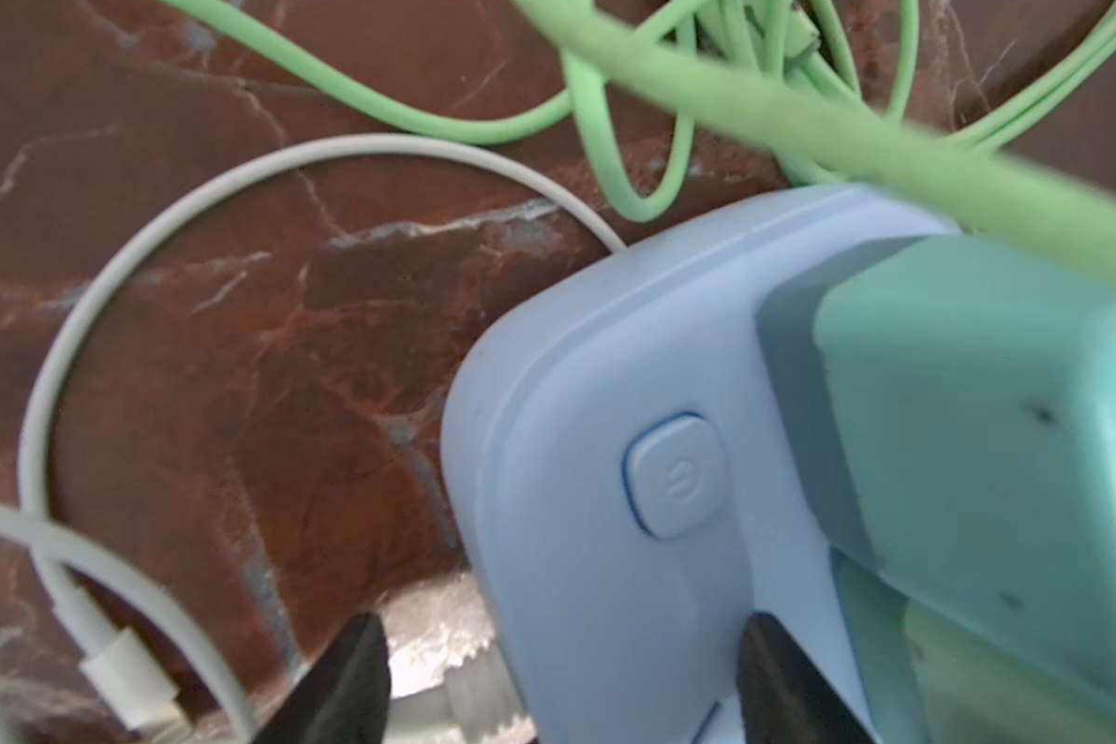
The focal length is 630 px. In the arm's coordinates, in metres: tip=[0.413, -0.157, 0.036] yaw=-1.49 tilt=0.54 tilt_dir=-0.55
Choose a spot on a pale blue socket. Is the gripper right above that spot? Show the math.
Pale blue socket: at (603, 415)
Where the gripper would land: (558, 657)
Gap right in the picture ≈ 0.003 m
Gap up in the picture ≈ 0.036 m
Picture right, in the arm's axes = (cos(yaw), sin(yaw)) = (cos(-1.49), sin(-1.49)) = (0.081, -0.997)
Picture up, in the arm's axes = (-sin(yaw), cos(yaw)) = (0.997, 0.081)
Move = gap right × picture right + gap up × picture up = 0.003 × (0.081, -0.997) + 0.036 × (0.997, 0.081) = (0.036, 0.000) m
New position = tip + move = (0.413, -0.157) + (0.036, 0.000) = (0.449, -0.157) m
Distance to move = √(0.036² + 0.000²) = 0.036 m
Lined up (within 0.02 m)? 0.036 ≥ 0.02, so no
